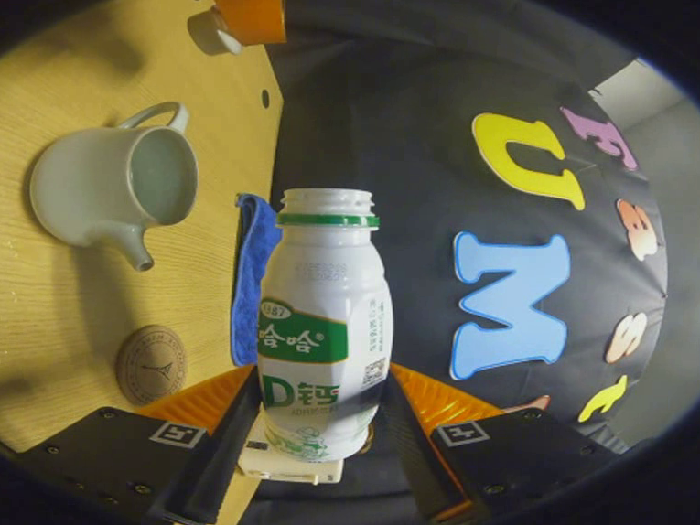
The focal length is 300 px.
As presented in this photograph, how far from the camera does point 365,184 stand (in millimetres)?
562

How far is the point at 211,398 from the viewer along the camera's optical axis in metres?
0.098

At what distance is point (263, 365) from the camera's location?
0.111 meters

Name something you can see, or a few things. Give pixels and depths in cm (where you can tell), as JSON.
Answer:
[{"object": "lid", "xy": [213, 29]}, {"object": "bottle", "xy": [323, 329], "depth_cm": 10.0}]

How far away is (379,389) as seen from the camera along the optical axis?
0.405ft

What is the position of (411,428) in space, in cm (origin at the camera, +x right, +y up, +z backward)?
(2.4, -6.4, -8.9)

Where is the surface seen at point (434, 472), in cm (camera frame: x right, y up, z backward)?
(2.7, -6.6, -6.3)

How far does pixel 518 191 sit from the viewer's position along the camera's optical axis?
55.4cm

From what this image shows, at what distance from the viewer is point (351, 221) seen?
0.104 meters

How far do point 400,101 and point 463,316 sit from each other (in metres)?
0.551

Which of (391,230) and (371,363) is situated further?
(391,230)

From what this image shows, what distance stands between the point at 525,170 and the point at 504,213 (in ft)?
0.521

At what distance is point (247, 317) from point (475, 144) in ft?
1.986

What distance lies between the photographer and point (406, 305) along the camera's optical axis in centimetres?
49.9

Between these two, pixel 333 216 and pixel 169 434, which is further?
pixel 333 216

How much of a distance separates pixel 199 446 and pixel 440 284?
48.8cm

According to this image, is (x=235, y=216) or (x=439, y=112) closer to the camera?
(x=235, y=216)

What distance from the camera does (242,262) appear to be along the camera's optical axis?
324 mm
